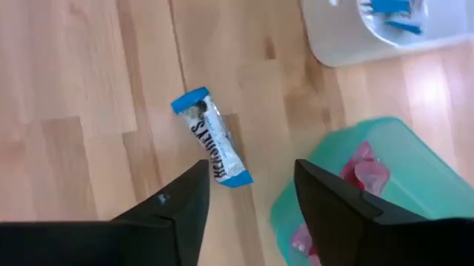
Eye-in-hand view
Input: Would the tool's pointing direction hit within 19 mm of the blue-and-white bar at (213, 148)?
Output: no
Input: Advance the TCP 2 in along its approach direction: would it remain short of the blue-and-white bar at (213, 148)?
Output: yes
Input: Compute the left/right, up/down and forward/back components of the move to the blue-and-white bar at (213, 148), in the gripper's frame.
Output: left 29 mm, down 25 mm, forward 80 mm
